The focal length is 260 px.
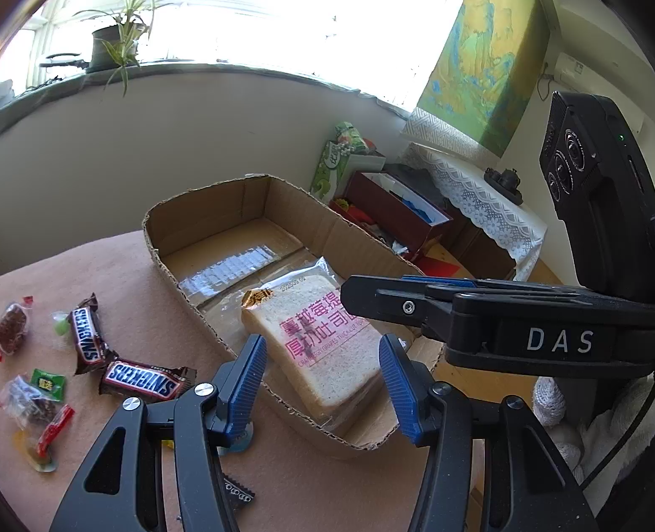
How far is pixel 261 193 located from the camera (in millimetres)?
303

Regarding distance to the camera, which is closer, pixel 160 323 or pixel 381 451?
pixel 381 451

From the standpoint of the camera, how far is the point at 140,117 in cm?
39.8

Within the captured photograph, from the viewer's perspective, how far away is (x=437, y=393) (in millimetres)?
71

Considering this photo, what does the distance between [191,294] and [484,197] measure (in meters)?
0.998

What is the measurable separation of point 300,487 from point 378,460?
0.211 ft

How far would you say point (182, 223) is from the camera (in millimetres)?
235

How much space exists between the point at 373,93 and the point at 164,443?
98.0cm

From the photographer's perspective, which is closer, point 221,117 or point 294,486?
point 294,486

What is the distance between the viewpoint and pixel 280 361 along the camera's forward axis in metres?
0.166

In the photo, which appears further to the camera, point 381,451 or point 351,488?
point 381,451

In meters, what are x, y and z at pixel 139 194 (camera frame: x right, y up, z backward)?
(-0.485, 0.189, -0.522)

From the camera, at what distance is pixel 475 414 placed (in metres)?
0.061

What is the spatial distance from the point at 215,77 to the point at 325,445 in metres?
0.693

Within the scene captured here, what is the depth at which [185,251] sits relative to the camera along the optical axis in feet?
0.813

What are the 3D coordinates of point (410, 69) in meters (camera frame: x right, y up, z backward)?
(0.653, 1.544, -1.521)

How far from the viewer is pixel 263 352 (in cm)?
11.0
